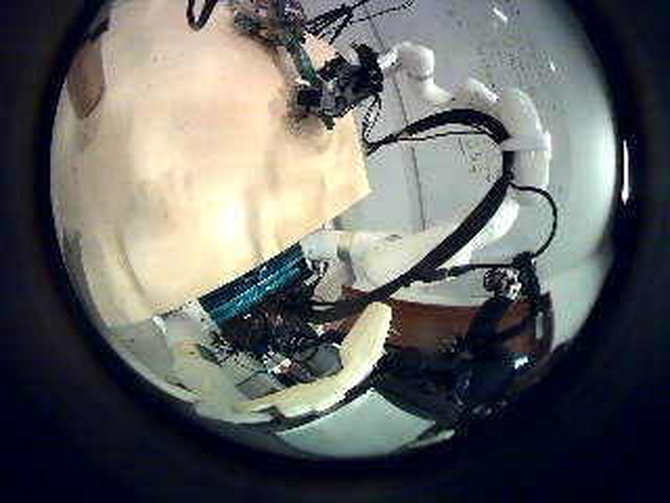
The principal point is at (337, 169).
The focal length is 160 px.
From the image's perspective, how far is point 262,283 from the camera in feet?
1.122

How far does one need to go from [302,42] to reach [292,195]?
16.87 inches

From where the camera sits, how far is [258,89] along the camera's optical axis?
36.2 centimetres

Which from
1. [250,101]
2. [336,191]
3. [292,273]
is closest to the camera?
[250,101]

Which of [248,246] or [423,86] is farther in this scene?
[423,86]

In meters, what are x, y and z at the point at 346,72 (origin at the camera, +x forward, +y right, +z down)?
(0.371, 0.023, -0.253)

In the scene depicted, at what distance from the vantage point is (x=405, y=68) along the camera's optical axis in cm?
35.7

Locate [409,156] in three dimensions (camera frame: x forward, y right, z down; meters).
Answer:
(1.046, 0.500, -0.097)

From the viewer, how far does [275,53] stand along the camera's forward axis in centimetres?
41.1

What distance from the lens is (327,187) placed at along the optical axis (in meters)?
0.528

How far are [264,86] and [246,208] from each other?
1.039 ft

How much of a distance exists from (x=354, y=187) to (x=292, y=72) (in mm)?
498

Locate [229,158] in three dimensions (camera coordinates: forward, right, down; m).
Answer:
(0.292, -0.227, -0.025)

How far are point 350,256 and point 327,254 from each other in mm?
80

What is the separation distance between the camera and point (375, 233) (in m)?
0.386

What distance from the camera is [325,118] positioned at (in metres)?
0.469

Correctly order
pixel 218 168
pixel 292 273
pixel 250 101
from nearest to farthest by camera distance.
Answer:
1. pixel 218 168
2. pixel 250 101
3. pixel 292 273

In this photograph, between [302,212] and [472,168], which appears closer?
[302,212]

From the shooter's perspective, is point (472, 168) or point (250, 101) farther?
point (472, 168)

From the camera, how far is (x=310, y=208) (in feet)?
1.491

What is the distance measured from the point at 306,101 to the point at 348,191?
1.268 feet

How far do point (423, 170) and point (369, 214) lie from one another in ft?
1.942

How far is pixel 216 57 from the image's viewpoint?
0.870 feet
